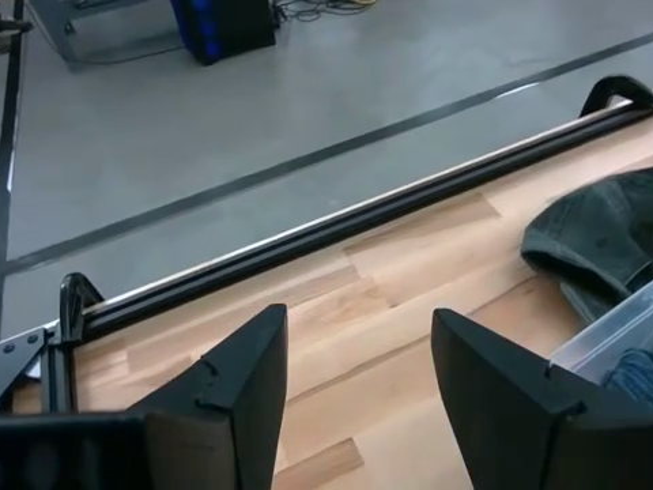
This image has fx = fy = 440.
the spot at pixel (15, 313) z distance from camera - 150.7 cm
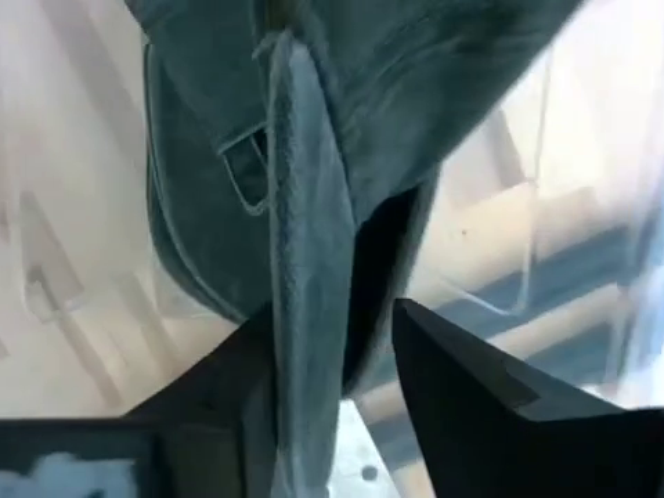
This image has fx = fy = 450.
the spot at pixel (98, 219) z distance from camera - 23.0 cm
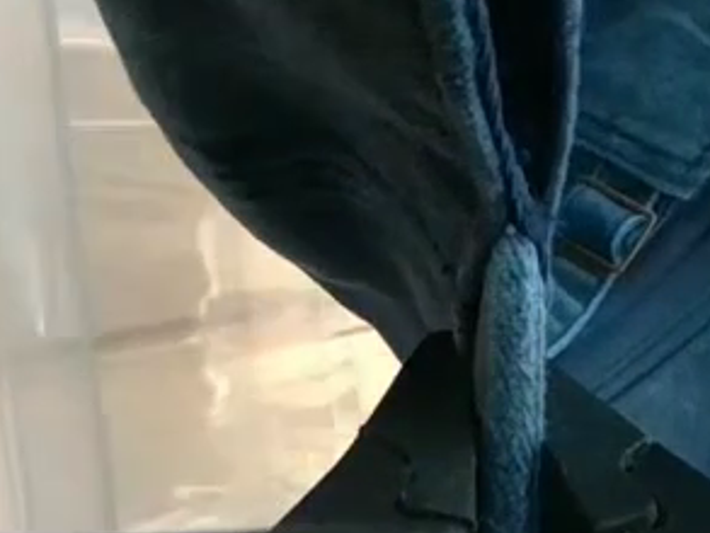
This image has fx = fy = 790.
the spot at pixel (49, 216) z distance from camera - 25.4 cm
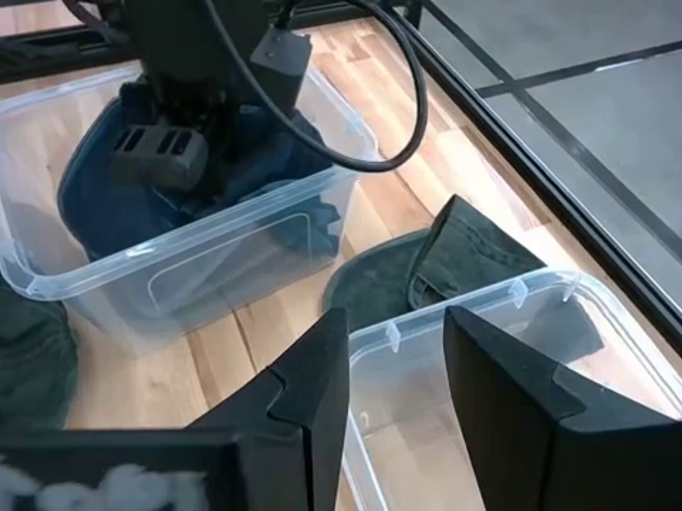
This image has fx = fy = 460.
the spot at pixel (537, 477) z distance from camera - 6.3 cm
